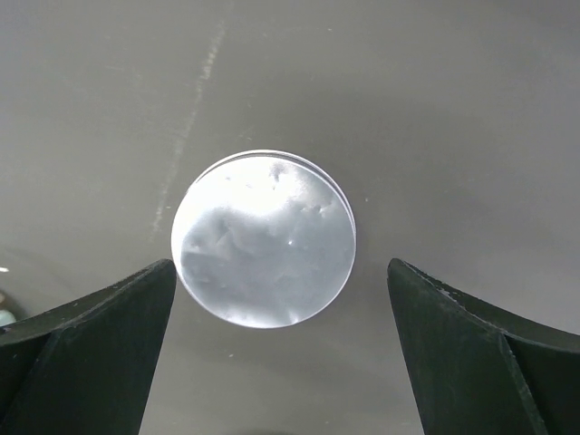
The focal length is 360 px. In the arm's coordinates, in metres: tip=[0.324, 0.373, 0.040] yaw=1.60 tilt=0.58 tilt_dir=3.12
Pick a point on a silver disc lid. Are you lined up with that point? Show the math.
Silver disc lid: at (265, 230)
Going straight down, the gripper lands at: (280, 251)
Error right in the image ~ -0.007 m
Error up in the image ~ 0.011 m
Image right, in the arm's axes = (cos(yaw), sin(yaw)) = (cos(1.60), sin(1.60)) = (-0.029, 1.000)
Image up, in the arm's axes = (-sin(yaw), cos(yaw)) = (-1.000, -0.029)
Move = error right * image right + error up * image up = -0.007 * (-0.029, 1.000) + 0.011 * (-1.000, -0.029) = (-0.011, -0.007) m
New position = tip + move = (0.324, 0.373) + (-0.011, -0.007) = (0.313, 0.366) m
Length of the move = sqrt((-0.011)**2 + (-0.007)**2) = 0.013 m
Lined up (within 0.02 m)? 0.013 < 0.02, so yes
